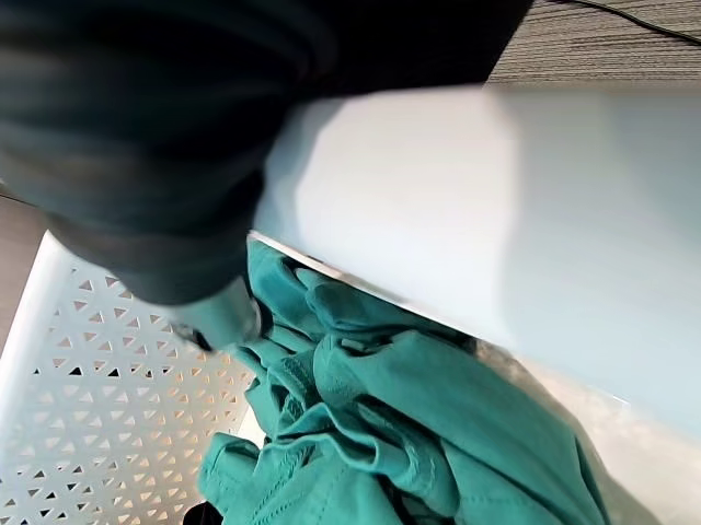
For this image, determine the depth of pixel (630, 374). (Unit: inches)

About 1.6 inches.

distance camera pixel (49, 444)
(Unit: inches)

Around 7.2 inches.

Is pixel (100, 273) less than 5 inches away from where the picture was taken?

No.

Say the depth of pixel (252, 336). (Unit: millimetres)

Around 92 millimetres.

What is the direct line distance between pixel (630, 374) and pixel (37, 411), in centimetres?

Best guess: 23.5 centimetres.

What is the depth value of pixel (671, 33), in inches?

Pixel (671, 33) sits about 18.7 inches away.

